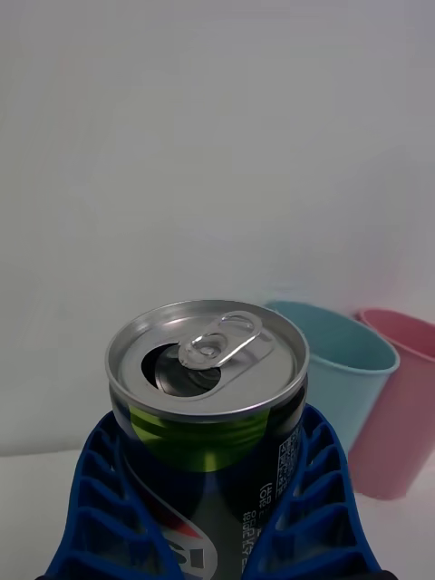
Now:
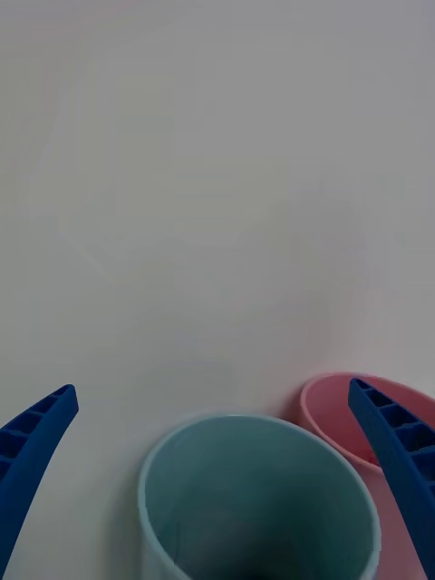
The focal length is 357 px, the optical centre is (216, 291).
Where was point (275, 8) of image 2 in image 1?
[409, 34]
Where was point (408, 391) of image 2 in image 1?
out of view
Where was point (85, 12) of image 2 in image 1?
[300, 33]
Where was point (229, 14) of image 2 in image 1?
[378, 37]
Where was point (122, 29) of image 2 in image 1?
[316, 43]
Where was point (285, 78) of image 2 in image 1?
[405, 80]
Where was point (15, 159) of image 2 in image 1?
[249, 105]
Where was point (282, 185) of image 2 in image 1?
[386, 152]
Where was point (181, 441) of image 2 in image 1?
[284, 304]
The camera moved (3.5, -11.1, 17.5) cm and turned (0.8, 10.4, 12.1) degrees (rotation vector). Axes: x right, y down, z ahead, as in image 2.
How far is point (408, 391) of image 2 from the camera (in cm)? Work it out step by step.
Match in image 1: out of view, so can't triangulate
Estimated depth ≈ 40.6 cm
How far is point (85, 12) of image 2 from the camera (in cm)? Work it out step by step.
Match in image 1: (300, 33)
Lens distortion: small
Corrected for the turn = (300, 33) rotated by (-0.8, -10.4, -12.1) degrees = (180, 39)
Shift in x = 180 - 85 = 95 px
Pixels from centre = 180 - 216 = -36 px
Depth = (focal length * move right - pixels from centre * move ahead) / shift = (357 * 3.5 - (-36) * 17.5) / 95 = (1249.5 - (-630)) / 95 = 1879.5 / 95 = 19.8 cm
